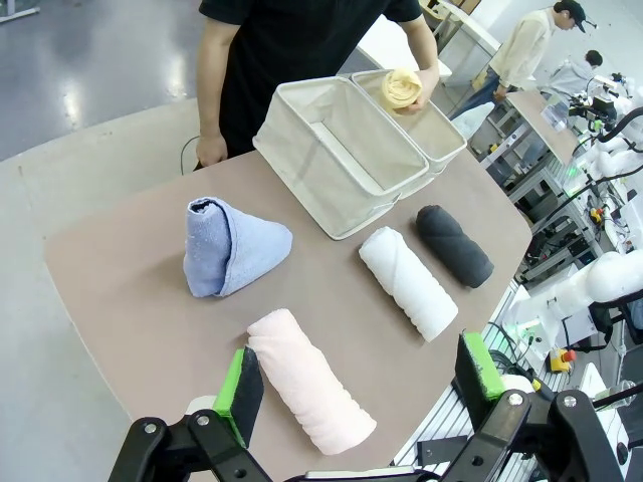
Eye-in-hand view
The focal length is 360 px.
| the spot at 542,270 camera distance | 234 centimetres |
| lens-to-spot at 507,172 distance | 235 centimetres |
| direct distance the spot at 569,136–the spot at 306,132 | 276 centimetres |
